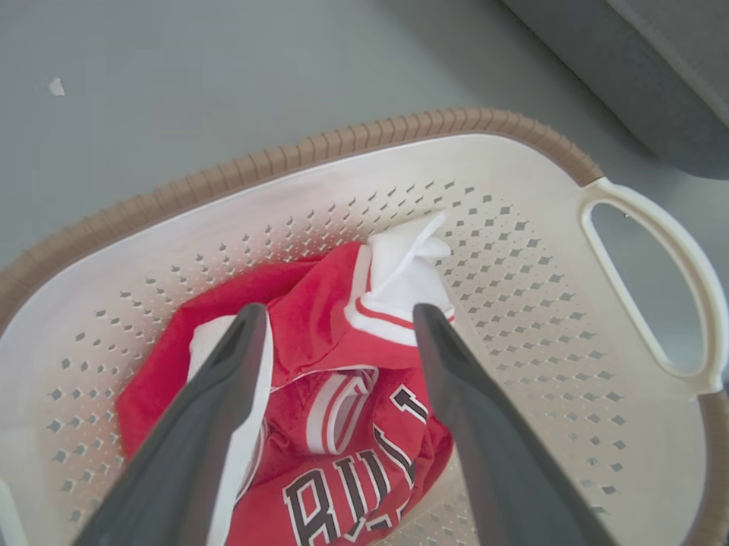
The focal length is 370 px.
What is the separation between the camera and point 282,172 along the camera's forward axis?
0.151 metres

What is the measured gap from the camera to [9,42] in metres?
0.295

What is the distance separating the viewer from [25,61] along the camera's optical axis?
0.295m

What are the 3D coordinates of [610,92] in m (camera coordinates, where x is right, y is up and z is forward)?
(0.230, 0.169, 0.345)

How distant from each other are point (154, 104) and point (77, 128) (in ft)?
0.218

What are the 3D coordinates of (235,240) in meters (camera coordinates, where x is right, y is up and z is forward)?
(-0.065, 0.017, 0.184)

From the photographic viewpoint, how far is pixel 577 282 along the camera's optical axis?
0.198 meters

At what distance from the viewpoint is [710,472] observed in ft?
0.511

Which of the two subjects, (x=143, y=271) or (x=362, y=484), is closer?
(x=143, y=271)

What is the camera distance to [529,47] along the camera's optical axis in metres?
0.404

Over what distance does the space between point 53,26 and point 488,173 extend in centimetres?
41.3

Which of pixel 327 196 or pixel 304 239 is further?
pixel 304 239

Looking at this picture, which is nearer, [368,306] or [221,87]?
[368,306]

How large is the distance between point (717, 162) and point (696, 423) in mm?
278

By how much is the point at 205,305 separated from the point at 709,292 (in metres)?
0.240

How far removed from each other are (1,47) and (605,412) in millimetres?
539

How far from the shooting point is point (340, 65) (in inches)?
14.91

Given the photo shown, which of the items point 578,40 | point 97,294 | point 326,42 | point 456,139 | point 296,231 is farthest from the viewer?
point 326,42

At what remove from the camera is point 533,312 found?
228 millimetres

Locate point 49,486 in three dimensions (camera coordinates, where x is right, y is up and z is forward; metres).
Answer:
(-0.139, -0.095, 0.153)

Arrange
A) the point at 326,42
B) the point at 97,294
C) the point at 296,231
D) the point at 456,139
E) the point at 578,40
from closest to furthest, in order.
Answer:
the point at 97,294
the point at 456,139
the point at 296,231
the point at 578,40
the point at 326,42

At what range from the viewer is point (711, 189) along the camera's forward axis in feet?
1.461

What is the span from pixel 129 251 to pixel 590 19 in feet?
1.282
